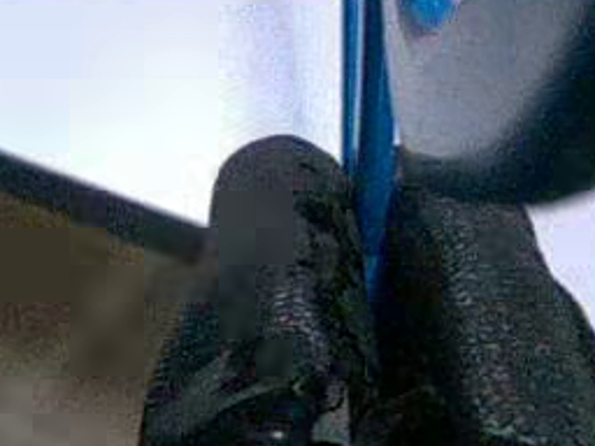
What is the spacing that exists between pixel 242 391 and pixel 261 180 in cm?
2.4

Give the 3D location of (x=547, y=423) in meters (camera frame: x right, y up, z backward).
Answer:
(0.016, -0.012, -0.061)

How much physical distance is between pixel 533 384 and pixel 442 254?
12mm

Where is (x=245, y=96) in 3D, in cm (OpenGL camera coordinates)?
(-1.3, 3.2, -23.6)

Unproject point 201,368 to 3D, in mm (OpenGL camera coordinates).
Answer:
(-6, -9, -64)

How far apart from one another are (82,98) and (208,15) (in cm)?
4.9

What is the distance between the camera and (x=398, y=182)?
0.080 metres

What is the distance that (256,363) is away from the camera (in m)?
0.062

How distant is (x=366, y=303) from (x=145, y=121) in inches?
6.48

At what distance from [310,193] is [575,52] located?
0.028 meters

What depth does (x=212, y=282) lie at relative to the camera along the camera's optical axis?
70 millimetres

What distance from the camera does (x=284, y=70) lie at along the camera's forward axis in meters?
0.244

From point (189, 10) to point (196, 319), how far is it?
21.1 cm

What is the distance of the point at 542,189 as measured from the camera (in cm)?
6.1

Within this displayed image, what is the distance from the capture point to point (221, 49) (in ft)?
0.825

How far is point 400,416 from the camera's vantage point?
6.6 cm

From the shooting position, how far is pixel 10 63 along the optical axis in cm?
24.8

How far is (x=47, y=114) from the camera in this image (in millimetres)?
231
